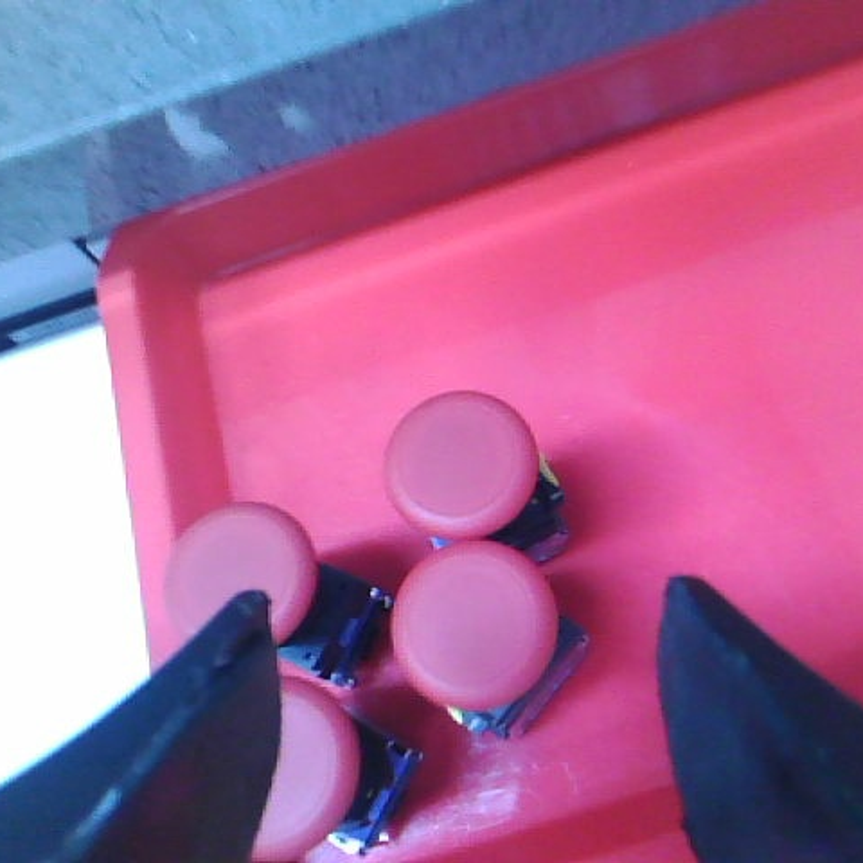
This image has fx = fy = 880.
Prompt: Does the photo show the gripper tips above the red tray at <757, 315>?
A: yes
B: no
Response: B: no

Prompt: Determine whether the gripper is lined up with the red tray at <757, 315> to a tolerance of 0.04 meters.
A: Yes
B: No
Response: B: No

